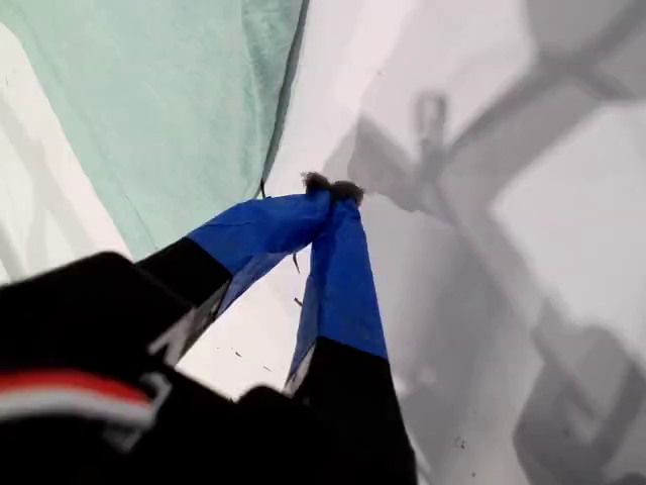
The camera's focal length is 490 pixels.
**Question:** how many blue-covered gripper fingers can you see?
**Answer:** two

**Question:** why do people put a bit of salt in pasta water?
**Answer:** it seasons the pasta while it cooks.

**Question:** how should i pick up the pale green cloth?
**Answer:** pinch it gently by an edge and lift it slowly so it doesn't bunch up.

**Question:** Which has the larger distance to the camera, the point at column 567, row 76 or the spot @ column 150, row 101?
**Answer:** It's the spot @ column 150, row 101.

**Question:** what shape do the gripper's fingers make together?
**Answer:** an upside-down v

